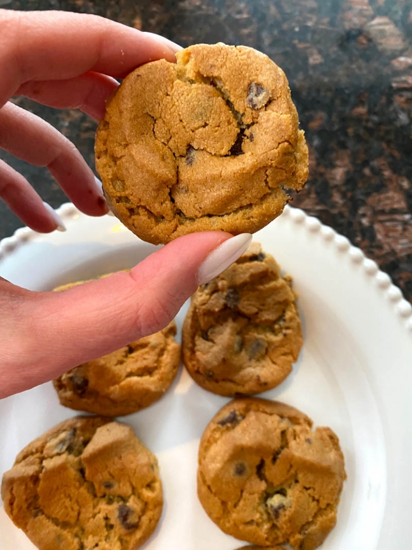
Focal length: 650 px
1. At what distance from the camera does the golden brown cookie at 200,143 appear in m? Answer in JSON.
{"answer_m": 0.177}
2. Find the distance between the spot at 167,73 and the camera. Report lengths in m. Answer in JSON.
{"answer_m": 0.180}
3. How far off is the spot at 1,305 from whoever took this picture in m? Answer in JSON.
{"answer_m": 0.175}
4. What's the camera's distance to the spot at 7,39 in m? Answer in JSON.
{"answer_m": 0.180}
